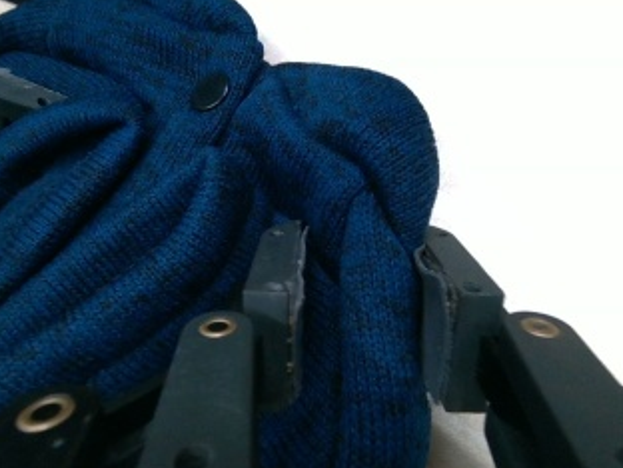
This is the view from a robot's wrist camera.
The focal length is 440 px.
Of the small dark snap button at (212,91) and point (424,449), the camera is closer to point (424,449).
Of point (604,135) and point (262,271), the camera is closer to point (262,271).
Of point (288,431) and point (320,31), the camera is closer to point (288,431).
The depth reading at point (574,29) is 136 mm.
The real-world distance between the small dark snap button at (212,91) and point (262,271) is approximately 55 mm.
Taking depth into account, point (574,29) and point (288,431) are 146 mm apart.
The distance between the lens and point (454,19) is 144 mm.
